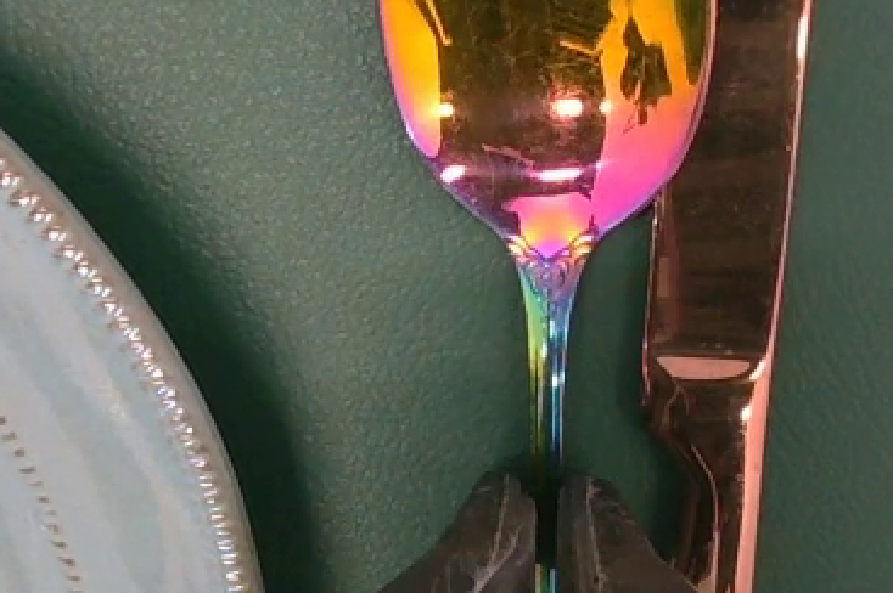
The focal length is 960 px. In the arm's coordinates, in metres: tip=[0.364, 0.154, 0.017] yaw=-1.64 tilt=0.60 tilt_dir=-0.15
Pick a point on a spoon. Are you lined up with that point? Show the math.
Spoon: at (546, 23)
Going straight down, the gripper lands at: (546, 492)
Offset right in the picture ~ -0.002 m
Offset up in the picture ~ 0.068 m
Picture right, in the arm's axes = (cos(yaw), sin(yaw)) = (cos(-1.64), sin(-1.64)) = (-0.069, -0.998)
Picture up, in the arm's axes = (-sin(yaw), cos(yaw)) = (0.998, -0.069)
Move = offset right * picture right + offset up * picture up = -0.002 * (-0.069, -0.998) + 0.068 * (0.998, -0.069) = (0.068, -0.003) m
New position = tip + move = (0.364, 0.154) + (0.068, -0.003) = (0.432, 0.151) m
Length of the move = sqrt(0.068**2 + (-0.003)**2) = 0.068 m
Lined up (within 0.02 m)? 0.068 >= 0.02, so no
